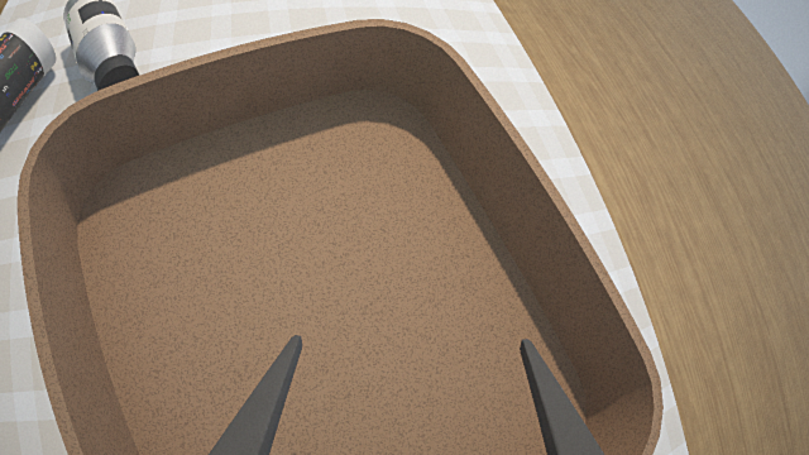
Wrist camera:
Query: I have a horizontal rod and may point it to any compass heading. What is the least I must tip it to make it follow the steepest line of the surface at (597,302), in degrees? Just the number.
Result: 90
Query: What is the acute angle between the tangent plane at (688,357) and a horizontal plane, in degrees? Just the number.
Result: 0
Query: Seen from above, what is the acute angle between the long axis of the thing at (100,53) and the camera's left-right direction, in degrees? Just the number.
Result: 49
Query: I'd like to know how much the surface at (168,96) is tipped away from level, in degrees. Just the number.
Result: 90
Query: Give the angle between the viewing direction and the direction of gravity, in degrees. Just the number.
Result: 28
